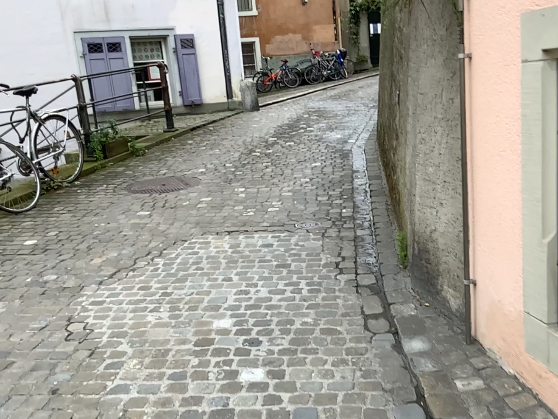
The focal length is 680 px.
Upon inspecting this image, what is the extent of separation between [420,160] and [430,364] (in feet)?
4.23

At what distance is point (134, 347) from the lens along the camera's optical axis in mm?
3238

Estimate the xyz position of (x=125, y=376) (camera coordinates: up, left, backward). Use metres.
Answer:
(-0.73, 0.67, -2.96)

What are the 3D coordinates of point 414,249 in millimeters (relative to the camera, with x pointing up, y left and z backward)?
(-244, -829, -4105)

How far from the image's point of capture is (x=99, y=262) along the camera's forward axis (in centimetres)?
459

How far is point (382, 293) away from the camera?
3629 millimetres

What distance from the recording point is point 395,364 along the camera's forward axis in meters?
2.89

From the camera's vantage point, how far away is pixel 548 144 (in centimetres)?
220

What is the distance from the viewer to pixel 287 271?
13.5ft

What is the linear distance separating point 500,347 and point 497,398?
0.29 m

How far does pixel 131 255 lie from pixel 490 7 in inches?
119

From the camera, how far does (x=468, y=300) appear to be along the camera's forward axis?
3034 mm

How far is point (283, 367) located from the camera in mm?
2943

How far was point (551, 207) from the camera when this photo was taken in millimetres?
2234

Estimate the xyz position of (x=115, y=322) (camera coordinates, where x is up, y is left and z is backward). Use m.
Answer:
(-0.59, 0.85, -3.55)

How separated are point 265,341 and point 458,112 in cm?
141
